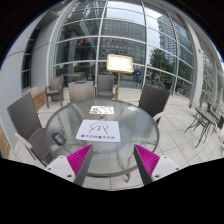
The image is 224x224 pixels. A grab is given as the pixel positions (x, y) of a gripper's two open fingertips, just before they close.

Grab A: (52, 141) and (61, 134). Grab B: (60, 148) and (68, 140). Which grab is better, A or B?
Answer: A

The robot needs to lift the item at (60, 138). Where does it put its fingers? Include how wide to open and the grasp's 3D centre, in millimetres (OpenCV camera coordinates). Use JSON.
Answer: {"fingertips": [[54, 142], [65, 137]], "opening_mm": 79, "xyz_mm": [-307, 166, 427]}

